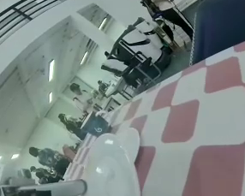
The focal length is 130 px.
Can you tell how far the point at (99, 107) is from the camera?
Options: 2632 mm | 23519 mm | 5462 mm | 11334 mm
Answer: 2632 mm
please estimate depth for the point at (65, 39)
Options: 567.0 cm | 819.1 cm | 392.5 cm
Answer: 392.5 cm
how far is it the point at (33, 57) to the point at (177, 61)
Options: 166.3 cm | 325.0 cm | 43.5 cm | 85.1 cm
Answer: 325.0 cm
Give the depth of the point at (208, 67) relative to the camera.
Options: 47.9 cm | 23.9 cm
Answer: 23.9 cm
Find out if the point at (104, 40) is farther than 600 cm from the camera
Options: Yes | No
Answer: No
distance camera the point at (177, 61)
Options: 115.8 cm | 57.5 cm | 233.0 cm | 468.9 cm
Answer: 233.0 cm
